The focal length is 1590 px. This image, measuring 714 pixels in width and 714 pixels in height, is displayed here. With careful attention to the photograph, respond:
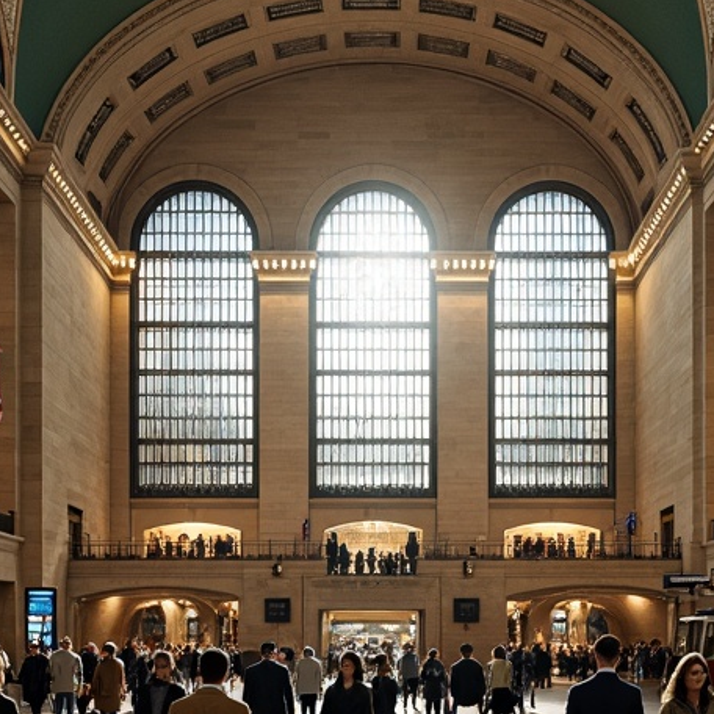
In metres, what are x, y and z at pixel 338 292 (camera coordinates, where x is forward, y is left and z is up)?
(54.15, 0.61, 2.21)

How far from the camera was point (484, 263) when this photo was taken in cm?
5302

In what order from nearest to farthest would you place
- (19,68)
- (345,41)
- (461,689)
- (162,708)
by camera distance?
(162,708)
(461,689)
(19,68)
(345,41)

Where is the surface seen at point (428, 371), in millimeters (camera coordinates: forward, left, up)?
(54137, -2429, -510)

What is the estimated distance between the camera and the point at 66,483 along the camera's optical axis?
1797 inches

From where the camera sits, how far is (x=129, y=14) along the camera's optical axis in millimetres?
43617

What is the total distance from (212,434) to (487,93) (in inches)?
585

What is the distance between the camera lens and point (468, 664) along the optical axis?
61.1 feet

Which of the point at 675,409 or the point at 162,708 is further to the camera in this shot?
the point at 675,409

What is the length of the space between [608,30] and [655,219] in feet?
20.3

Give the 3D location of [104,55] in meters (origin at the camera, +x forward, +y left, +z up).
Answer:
(43.65, 6.93, 8.26)

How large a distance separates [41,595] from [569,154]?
27422mm

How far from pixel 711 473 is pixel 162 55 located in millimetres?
20194

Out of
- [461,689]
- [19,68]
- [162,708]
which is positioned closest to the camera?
[162,708]

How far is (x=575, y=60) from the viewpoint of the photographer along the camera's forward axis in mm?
47794

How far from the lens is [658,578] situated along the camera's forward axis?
46.6 metres

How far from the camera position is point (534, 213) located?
53.8m

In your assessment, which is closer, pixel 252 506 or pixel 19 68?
pixel 19 68

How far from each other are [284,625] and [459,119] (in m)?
18.1

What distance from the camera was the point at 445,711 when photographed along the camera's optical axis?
2913 cm

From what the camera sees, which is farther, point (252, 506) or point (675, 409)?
point (252, 506)

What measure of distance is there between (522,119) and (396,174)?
4620 mm

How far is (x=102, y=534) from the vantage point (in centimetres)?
5200
